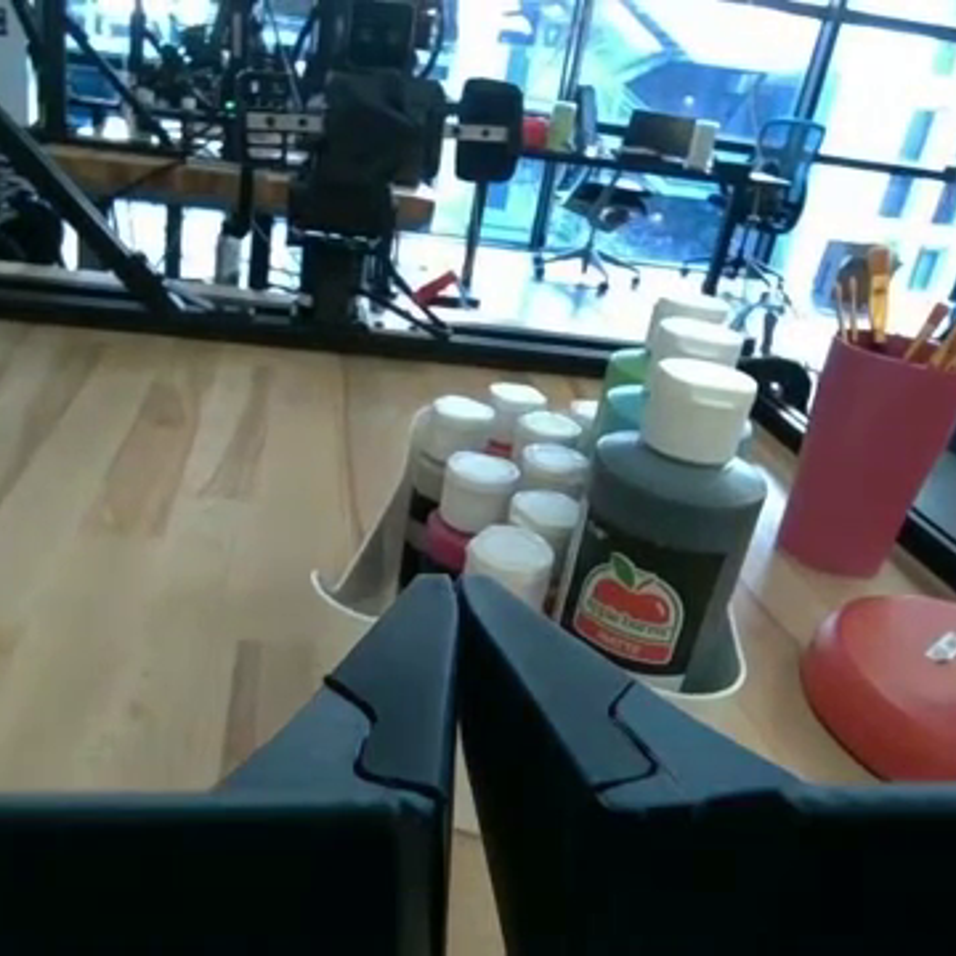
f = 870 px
How wide is the white cap at (699, 389) where the fingers would close on it? Measure in inches. A rough figure will do. Leave out the unit. 1
How long is the pink cup at (888, 402) in actual size? Measure in inches. A rough figure will do. Leave out the unit. 5
From the camera, how far is the white cap at (699, 389)? Measure in inches. A rough figure will do. Leave out the unit. 9
If you measured straight from the bottle at (675, 492) to the pink cup at (888, 402) with a ruler, what would you get? Measure in inches. A rough figure will do. Leave out the unit. 11
